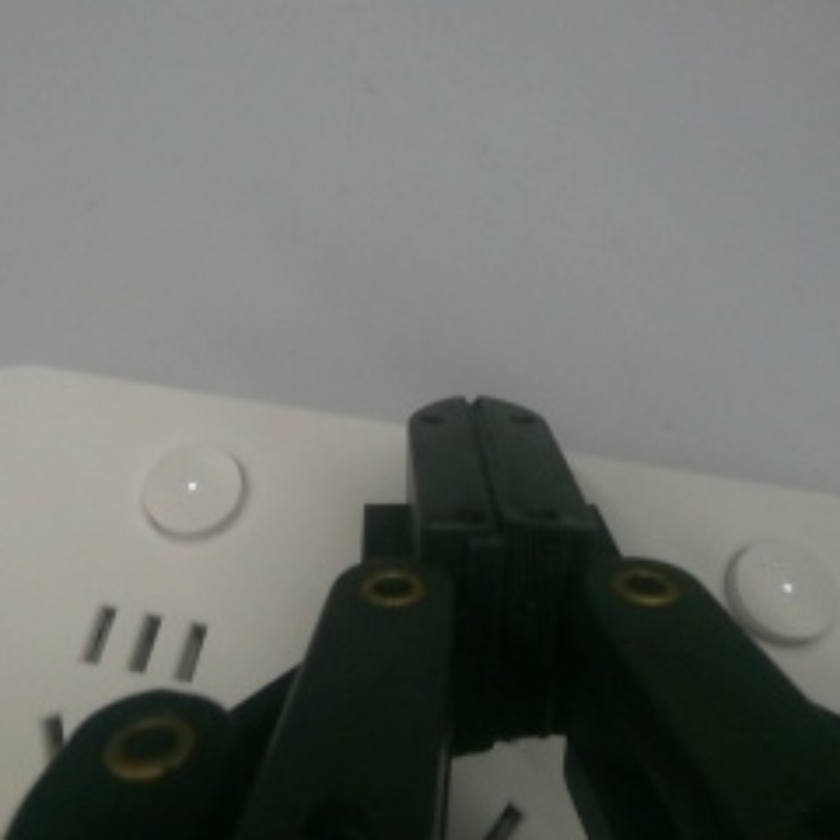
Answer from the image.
Operator: in camera coordinates (x right, y down, z forward), what is the position of the round button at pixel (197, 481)? use centimeters.
Robot: (-2.7, 0.9, 10.9)
Operator: Compute the position of the white power strip relative to the camera in centimeters. Axis convention: x right, y down, z forward.
Robot: (-3.9, 1.7, 10.6)
